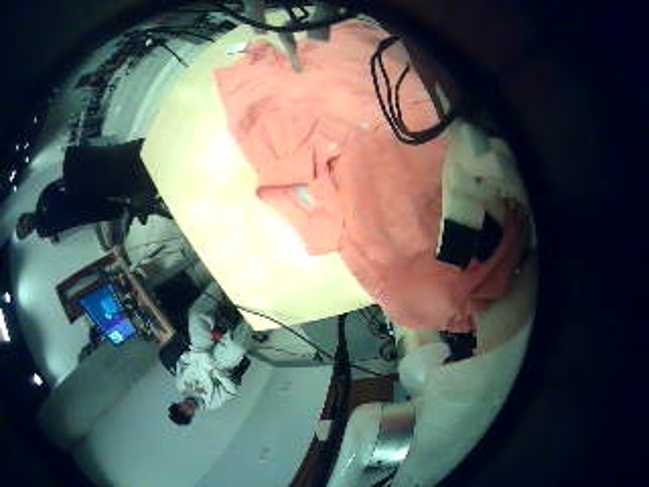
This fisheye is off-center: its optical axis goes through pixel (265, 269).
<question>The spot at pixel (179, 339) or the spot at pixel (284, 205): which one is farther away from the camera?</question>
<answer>the spot at pixel (179, 339)</answer>
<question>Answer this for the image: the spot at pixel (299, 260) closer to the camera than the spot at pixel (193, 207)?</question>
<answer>yes</answer>
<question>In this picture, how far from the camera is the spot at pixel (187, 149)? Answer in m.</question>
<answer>approximately 0.282m</answer>
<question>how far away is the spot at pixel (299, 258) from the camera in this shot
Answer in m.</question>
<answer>approximately 0.299m</answer>
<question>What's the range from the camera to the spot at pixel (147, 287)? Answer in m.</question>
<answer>approximately 0.876m</answer>
